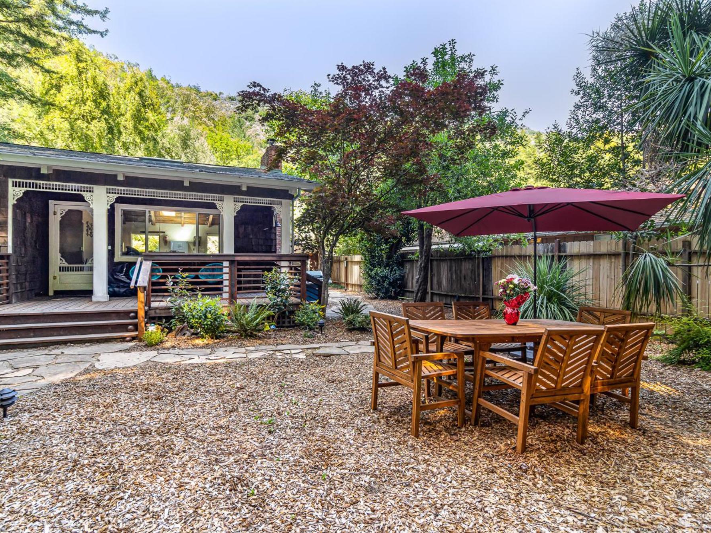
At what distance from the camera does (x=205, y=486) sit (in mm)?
2123

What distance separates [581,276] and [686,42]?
3.82m

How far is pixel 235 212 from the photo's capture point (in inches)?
334

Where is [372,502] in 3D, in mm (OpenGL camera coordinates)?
(88, -1259, -2029)

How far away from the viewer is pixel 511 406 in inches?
138

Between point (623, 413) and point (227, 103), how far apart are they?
3579cm

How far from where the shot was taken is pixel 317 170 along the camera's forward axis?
6.92 m

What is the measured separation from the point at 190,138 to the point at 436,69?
18.4 m

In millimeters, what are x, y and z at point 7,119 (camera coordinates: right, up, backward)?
(-16684, 7057, -17491)

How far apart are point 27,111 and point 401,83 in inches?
827

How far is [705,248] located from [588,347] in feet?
9.54

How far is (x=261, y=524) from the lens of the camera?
184 cm

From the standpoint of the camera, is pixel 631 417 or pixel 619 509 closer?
pixel 619 509

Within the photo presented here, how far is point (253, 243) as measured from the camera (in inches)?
378

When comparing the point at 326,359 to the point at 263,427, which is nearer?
the point at 263,427

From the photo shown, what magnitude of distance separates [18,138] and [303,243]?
18002 millimetres

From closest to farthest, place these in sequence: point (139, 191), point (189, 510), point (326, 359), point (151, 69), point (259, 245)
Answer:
1. point (189, 510)
2. point (326, 359)
3. point (139, 191)
4. point (259, 245)
5. point (151, 69)

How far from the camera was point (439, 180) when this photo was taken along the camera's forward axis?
771 centimetres

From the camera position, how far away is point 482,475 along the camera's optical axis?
2.32 m

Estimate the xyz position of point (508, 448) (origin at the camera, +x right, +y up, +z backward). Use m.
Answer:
(1.05, -1.26, -2.68)

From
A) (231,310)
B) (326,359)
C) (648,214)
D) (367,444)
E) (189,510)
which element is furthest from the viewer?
(231,310)

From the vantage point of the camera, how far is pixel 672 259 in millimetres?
4935
